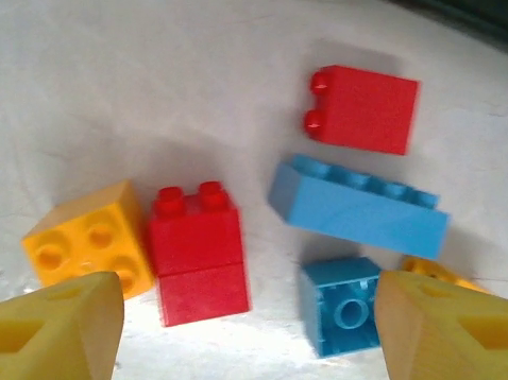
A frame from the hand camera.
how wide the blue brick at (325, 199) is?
0.025 meters
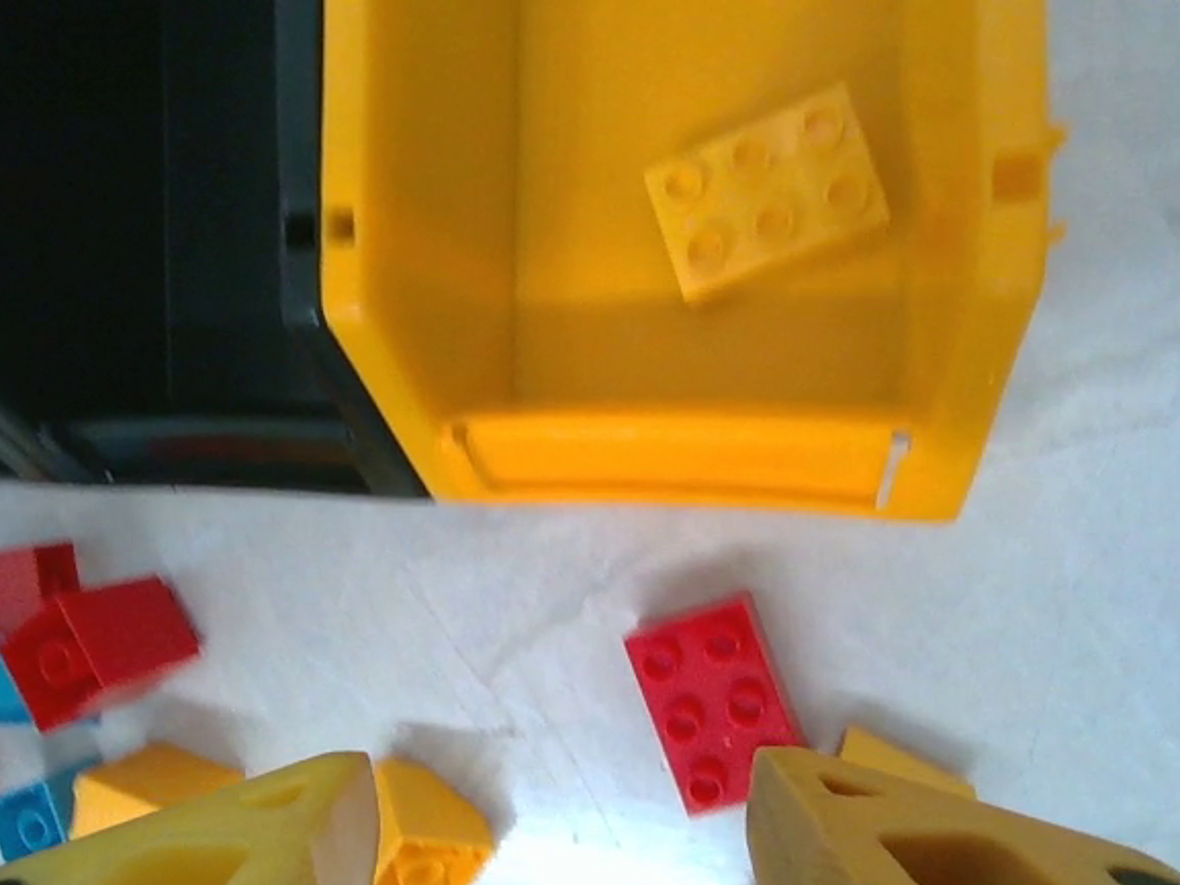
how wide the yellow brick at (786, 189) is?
0.031 meters
